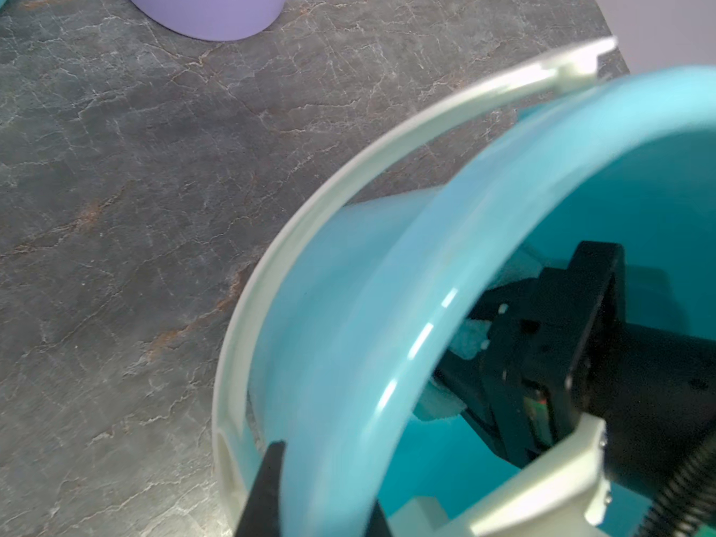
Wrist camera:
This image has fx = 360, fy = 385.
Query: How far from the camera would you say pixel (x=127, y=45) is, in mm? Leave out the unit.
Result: 265
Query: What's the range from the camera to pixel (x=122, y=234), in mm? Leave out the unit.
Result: 239
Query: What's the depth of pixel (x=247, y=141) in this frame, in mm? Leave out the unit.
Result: 294
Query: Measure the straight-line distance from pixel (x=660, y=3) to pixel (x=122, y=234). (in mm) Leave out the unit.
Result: 700
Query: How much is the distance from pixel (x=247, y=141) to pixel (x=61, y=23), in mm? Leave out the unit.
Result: 167
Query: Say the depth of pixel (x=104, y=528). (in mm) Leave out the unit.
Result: 206
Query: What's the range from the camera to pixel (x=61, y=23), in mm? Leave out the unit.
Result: 245
